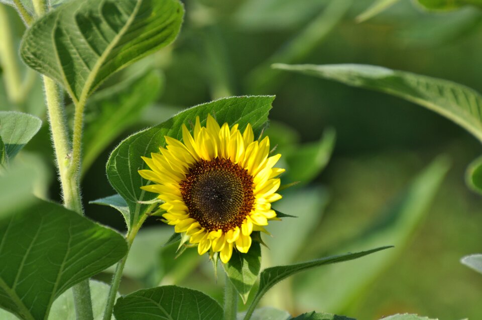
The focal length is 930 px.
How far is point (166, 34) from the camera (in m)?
0.700
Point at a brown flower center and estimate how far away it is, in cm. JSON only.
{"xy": [218, 193], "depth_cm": 74.9}
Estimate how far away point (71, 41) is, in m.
0.673
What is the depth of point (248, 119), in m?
0.721
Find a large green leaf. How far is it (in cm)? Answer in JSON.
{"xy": [172, 127], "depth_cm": 71.7}
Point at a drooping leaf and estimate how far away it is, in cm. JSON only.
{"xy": [408, 91], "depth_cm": 93.9}
